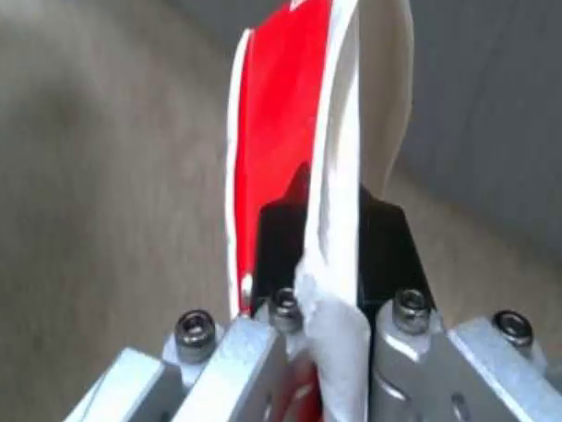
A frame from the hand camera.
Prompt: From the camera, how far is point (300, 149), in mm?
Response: 127 millimeters.

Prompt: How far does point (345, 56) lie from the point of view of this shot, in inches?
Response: 4.4 inches.

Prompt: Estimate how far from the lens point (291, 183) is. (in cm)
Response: 12.8 centimeters.

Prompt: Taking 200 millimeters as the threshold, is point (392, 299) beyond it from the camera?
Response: Nope.

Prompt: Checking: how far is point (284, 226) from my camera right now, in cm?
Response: 11.8 centimeters.

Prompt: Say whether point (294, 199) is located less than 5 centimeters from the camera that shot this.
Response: Nope.

